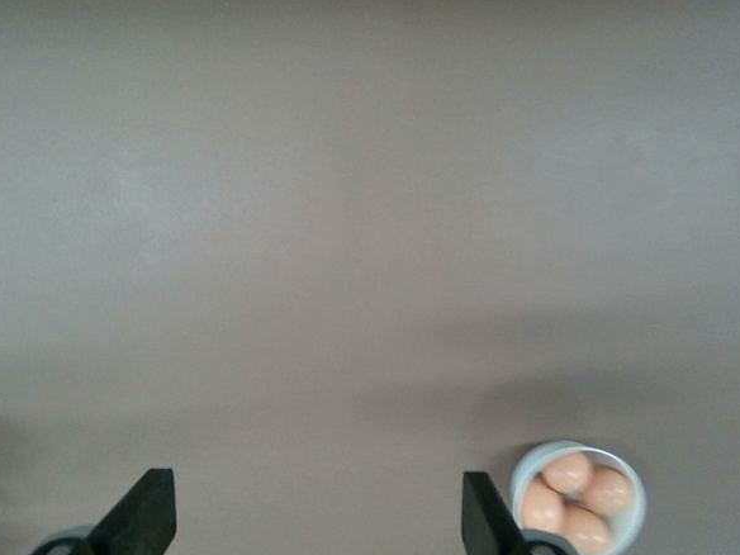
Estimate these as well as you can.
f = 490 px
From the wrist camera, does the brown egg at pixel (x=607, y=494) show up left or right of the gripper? Right
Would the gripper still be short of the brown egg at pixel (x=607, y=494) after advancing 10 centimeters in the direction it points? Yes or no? Yes
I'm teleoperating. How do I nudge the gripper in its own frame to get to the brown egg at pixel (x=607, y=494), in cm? Right 24.2 centimeters, down 14.5 centimeters, forward 25.9 centimeters
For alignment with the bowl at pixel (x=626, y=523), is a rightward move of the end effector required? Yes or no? Yes
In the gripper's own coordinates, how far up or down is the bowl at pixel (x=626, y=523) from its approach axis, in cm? Down 17.6 centimeters
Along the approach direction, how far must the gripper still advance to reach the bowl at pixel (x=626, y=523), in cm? 26.4 centimeters
